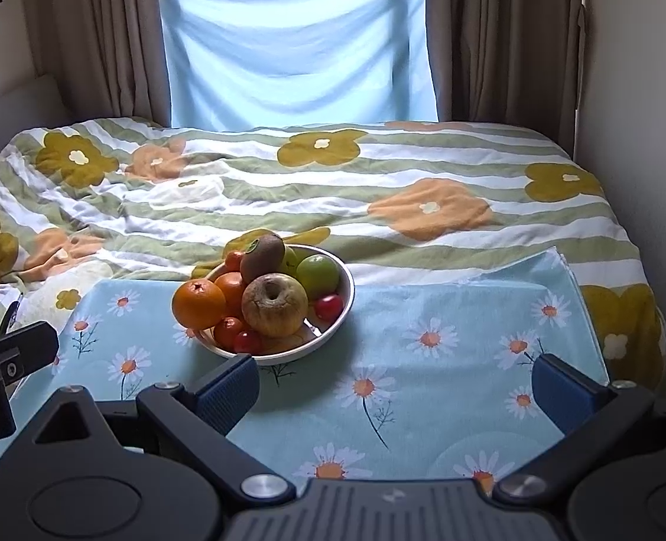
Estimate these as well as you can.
From the look of it, the surface at x=304, y=349 is 44.0 centimetres from the camera.
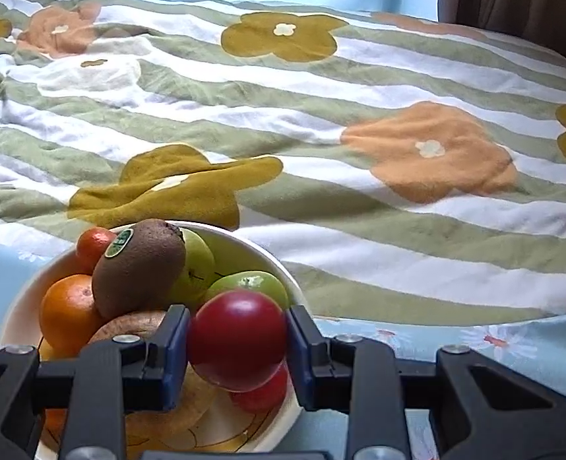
From the look of it, the surface at x=396, y=8 is 138.1 centimetres from the camera.
